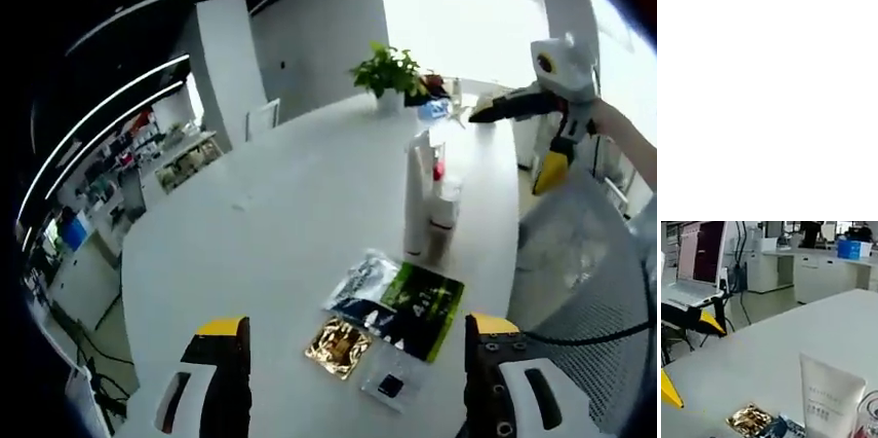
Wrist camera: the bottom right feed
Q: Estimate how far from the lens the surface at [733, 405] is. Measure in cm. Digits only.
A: 40.7
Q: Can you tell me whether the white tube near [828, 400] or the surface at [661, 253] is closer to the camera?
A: white tube near [828, 400]
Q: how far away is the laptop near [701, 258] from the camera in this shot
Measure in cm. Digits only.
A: 69.7
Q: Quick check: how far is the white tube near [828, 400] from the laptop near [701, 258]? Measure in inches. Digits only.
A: 26.0
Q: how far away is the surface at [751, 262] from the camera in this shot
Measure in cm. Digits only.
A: 389.2
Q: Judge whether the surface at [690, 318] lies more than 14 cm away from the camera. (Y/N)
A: Y
